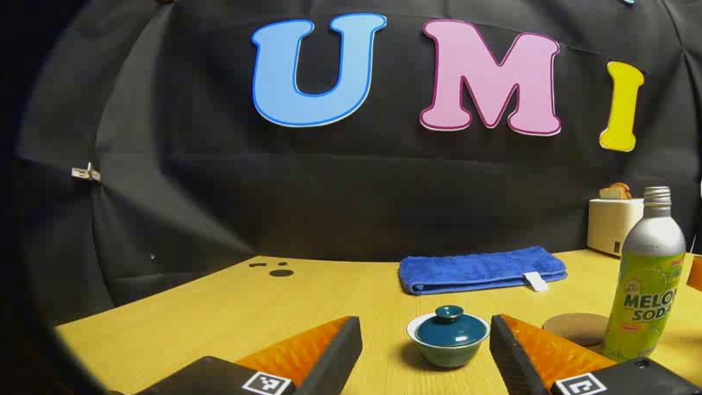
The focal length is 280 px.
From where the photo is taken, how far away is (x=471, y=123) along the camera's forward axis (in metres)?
0.590

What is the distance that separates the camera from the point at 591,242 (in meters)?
0.558

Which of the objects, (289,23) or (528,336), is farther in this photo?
(289,23)

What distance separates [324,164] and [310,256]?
0.262m

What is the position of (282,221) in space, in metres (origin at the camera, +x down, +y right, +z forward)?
(0.067, -0.177, 0.699)

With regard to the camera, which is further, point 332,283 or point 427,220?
point 427,220

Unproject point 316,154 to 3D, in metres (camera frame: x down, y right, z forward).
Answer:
(-0.111, -0.084, 0.648)

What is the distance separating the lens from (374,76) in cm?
60.3

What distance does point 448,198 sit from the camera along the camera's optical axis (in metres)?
0.622

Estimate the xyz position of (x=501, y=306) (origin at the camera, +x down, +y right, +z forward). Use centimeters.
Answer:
(19.1, 21.3, 34.8)

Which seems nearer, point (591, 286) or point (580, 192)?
point (591, 286)

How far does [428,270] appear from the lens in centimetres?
50.4

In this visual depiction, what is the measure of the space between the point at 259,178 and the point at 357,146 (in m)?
0.257

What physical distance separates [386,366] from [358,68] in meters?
0.645

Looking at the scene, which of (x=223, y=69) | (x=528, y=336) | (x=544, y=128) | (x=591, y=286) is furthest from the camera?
(x=223, y=69)

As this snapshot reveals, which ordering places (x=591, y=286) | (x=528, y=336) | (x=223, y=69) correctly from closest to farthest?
(x=528, y=336) → (x=591, y=286) → (x=223, y=69)

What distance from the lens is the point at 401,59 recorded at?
23.37 inches

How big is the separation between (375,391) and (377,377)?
0.025 metres

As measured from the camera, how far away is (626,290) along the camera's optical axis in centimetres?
13.1

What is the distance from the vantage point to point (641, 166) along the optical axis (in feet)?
1.598

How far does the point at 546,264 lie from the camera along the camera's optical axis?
1.465ft

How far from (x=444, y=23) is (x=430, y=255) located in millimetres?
683

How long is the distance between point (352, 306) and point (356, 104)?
0.470m
